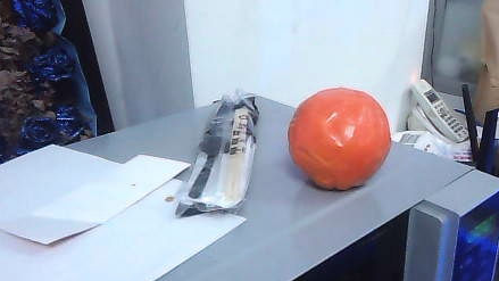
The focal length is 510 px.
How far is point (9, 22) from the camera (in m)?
0.576
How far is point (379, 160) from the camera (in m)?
0.370
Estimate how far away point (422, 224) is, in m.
0.373
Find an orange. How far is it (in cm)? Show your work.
Location: (340, 138)
Opposite edges: (303, 172), (376, 100)
Apparent size = √((376 - 303)² + (172 - 100)²) = 103 px
Real size ≈ 7.3 cm
Depth = focal length · real size / apparent size = 510 · 7.3 / 103 = 36.1 cm
